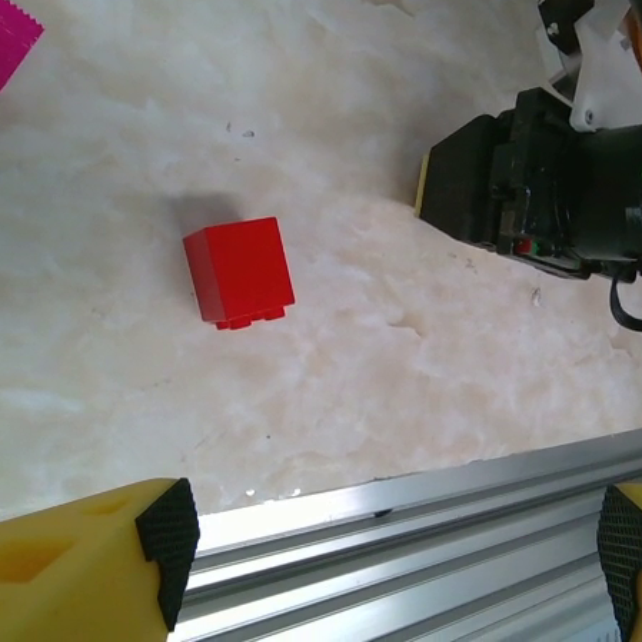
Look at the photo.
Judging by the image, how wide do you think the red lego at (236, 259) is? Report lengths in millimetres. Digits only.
41
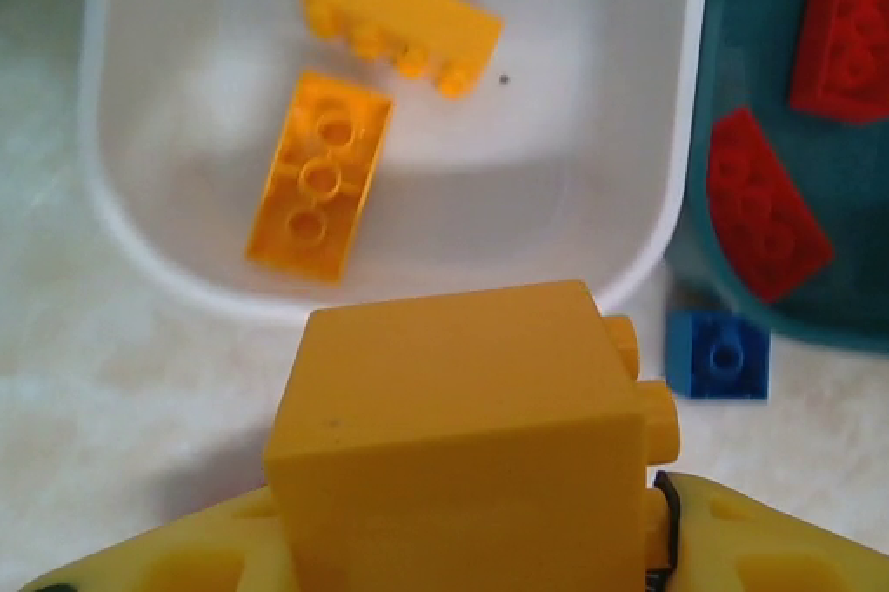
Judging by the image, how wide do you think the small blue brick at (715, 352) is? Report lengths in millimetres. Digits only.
36
